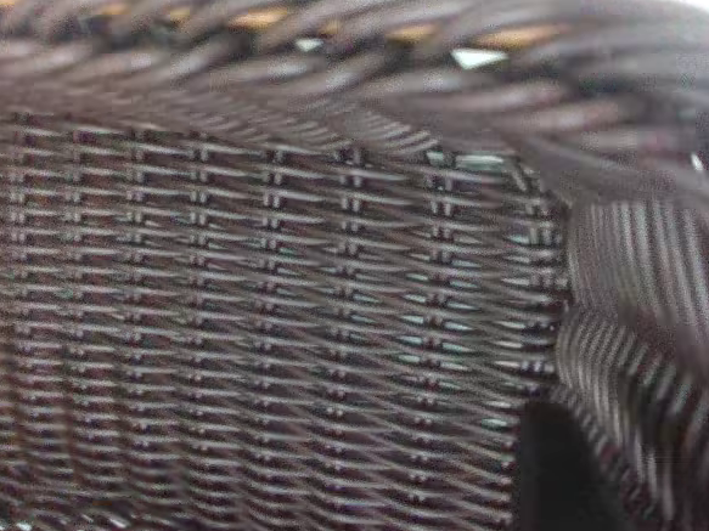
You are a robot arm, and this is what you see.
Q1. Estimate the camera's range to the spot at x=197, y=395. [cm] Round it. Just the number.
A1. 25

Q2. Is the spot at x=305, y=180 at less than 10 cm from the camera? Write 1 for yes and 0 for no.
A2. 0

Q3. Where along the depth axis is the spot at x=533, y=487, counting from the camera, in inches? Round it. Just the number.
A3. 4

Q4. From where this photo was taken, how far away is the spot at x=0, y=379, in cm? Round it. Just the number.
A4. 28

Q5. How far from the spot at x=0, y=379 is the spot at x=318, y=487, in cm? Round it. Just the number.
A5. 13

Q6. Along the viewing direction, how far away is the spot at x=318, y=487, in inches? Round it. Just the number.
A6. 10

